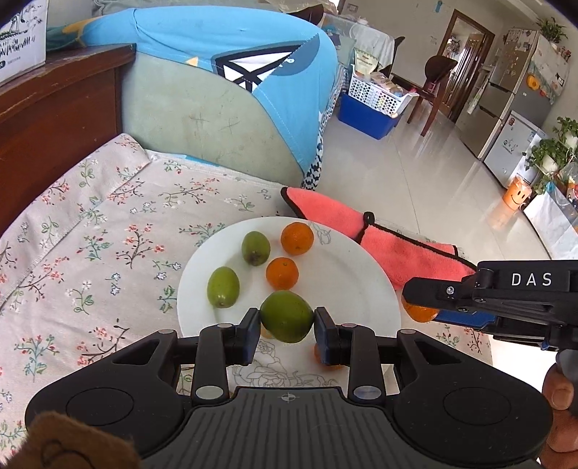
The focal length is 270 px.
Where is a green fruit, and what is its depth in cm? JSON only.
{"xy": [285, 315], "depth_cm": 13.5}
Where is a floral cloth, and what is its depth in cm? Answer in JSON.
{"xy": [93, 259], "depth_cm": 22.1}
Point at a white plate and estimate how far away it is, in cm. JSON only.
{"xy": [340, 277], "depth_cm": 27.2}
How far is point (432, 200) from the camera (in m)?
1.220
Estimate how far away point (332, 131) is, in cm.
145.7
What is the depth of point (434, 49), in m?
2.995
